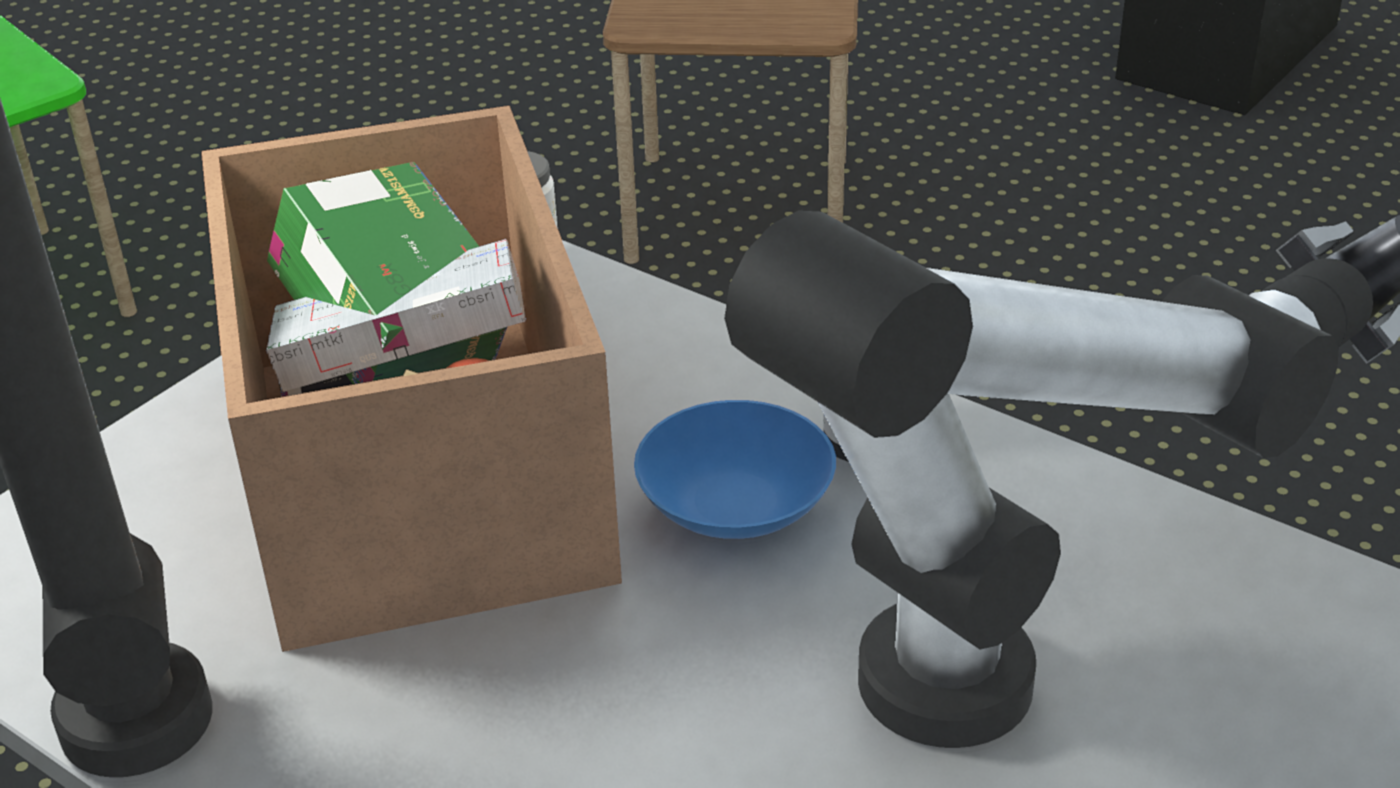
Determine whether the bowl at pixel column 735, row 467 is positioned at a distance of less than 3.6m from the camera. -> yep
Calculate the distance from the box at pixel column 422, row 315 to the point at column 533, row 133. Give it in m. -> 2.52
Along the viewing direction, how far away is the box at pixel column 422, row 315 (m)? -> 1.34
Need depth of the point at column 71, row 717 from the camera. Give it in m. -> 1.26
